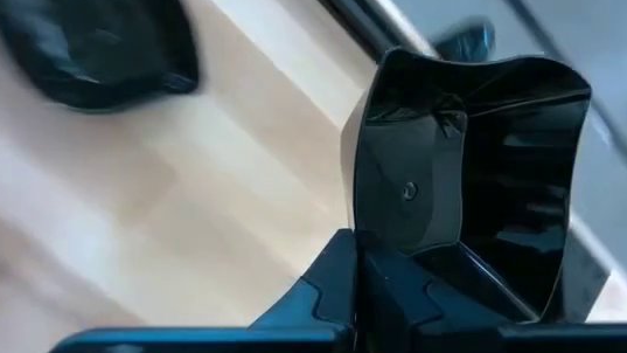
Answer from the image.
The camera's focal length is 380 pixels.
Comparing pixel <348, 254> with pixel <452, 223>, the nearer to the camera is pixel <348, 254>.
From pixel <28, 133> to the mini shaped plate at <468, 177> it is 21.8 cm.
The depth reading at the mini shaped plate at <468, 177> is 15.9 cm.
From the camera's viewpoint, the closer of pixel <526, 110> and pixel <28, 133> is pixel <526, 110>.
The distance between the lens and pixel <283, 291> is 24.0 cm.
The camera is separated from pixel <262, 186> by 23.8 cm.
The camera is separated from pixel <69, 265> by 20.4 cm.
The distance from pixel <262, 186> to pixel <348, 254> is 15.7 cm.
